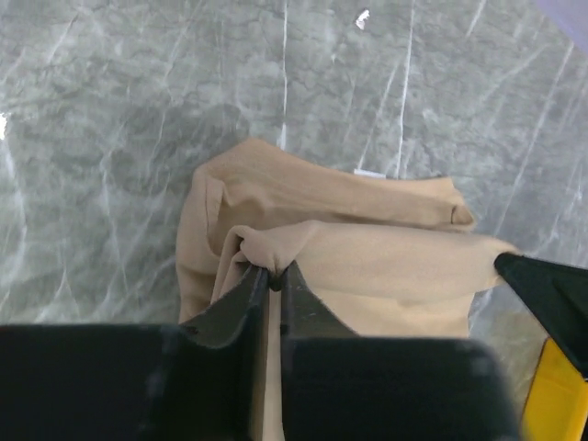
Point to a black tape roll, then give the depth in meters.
not in the image

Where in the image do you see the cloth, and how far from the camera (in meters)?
(367, 266), 0.202 meters

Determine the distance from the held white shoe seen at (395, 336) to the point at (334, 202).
not visible

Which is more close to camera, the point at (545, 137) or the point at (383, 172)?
the point at (383, 172)

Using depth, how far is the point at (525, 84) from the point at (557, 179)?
~0.135 meters

